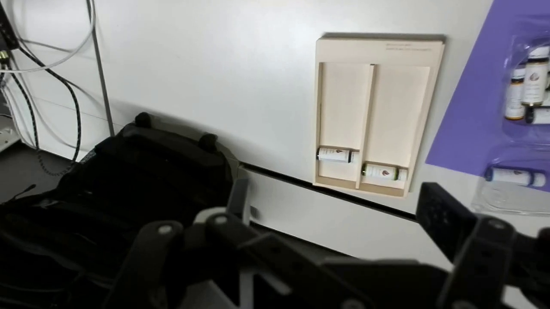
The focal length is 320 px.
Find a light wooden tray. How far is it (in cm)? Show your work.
Location: (375, 72)
Opposite edges: (316, 114), (426, 118)
Span in pixels = √((426 − 316)² + (118 − 114)²) = 110 px
Actual span ≈ 18.5 cm
Depth = focal length × actual span / span in pixels = 320 × 18.5 / 110 = 53.8 cm
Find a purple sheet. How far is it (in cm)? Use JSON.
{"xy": [474, 132], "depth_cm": 52.1}
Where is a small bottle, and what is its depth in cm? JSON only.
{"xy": [535, 83], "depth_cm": 42.6}
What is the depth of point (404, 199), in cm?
63.1
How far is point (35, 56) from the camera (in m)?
0.731
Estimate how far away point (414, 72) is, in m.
0.501
